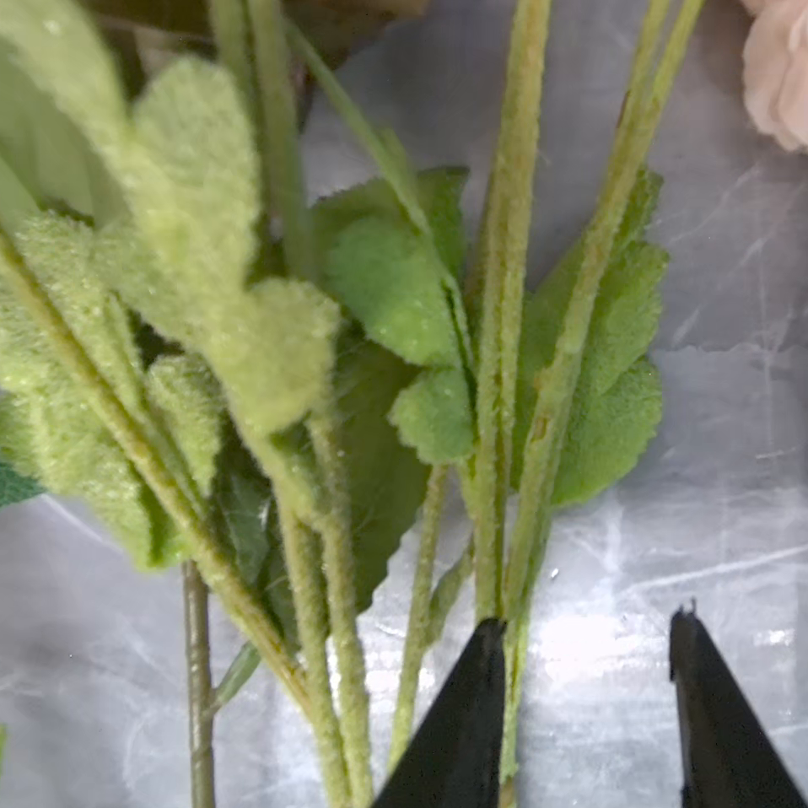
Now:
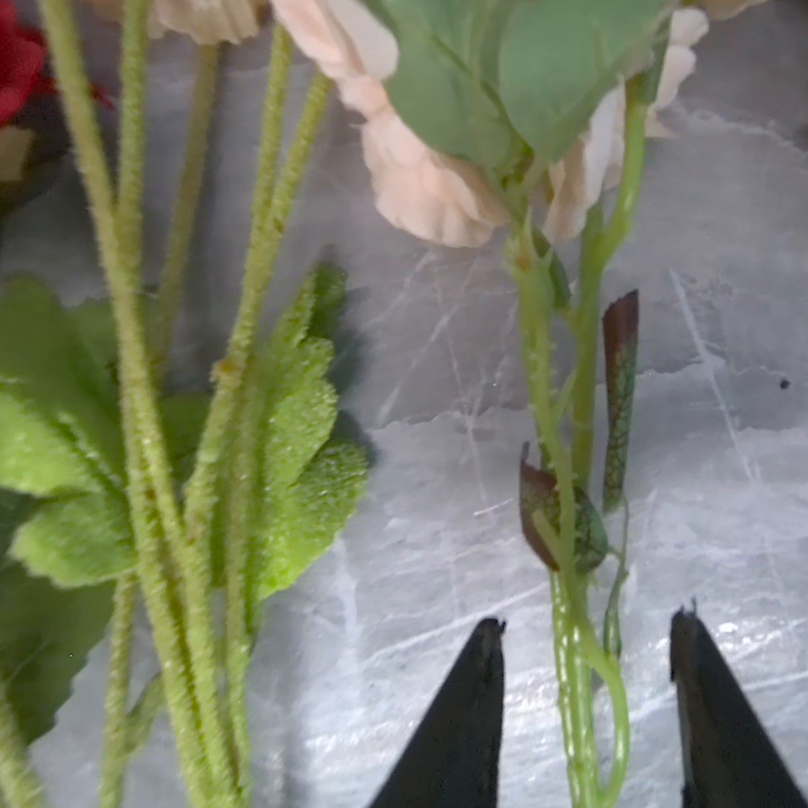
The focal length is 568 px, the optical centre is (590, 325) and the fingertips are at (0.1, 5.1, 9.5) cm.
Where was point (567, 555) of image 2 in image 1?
out of view
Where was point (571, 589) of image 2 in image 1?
out of view
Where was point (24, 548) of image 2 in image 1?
[403, 413]
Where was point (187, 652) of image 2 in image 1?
[502, 551]
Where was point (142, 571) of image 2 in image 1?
[480, 459]
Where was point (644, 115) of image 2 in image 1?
out of view
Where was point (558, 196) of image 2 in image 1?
out of view
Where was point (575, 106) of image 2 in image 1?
out of view
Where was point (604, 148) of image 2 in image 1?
out of view
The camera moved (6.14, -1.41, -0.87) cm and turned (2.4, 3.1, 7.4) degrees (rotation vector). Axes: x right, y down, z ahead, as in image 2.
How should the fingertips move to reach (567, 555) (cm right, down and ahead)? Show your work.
Same point in image 1: out of view, so can't triangulate
Depth by eye: about 10.7 cm
Right of the camera: about -0.4 cm
Down from the camera: about 4.1 cm
From the fingertips = (right, down, depth) - fingertips = (-0.4, 4.1, 10.7) - (0.1, 5.1, 9.5) = (-0.5, -1.0, 1.2) cm
Between the fingers? no
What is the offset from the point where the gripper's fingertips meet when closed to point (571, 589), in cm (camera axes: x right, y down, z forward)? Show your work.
Same point in image 1: out of view, so can't triangulate
Depth by eye: about 10.9 cm
Right of the camera: about -0.4 cm
Down from the camera: about 4.7 cm
From the fingertips = (right, down, depth) - fingertips = (-0.4, 4.7, 10.9) - (0.1, 5.1, 9.5) = (-0.5, -0.4, 1.4) cm
Between the fingers? maybe
